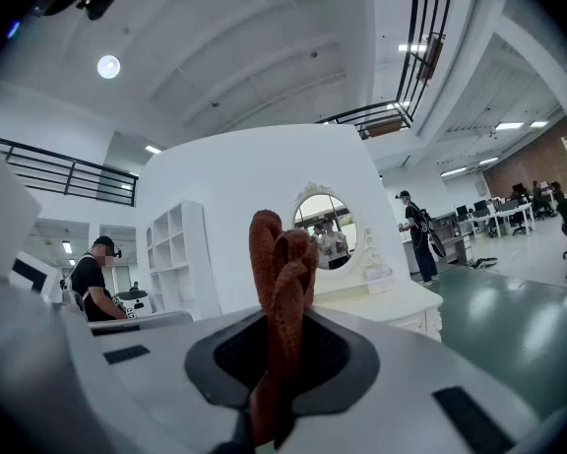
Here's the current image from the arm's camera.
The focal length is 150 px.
depth to the cloth at pixel (280, 308) = 8.2 centimetres.
depth to pixel (200, 160) = 141.1 centimetres.
depth to pixel (323, 207) = 97.2 centimetres.
depth to pixel (186, 265) = 103.8 centimetres.
depth to pixel (238, 135) = 127.8 centimetres.
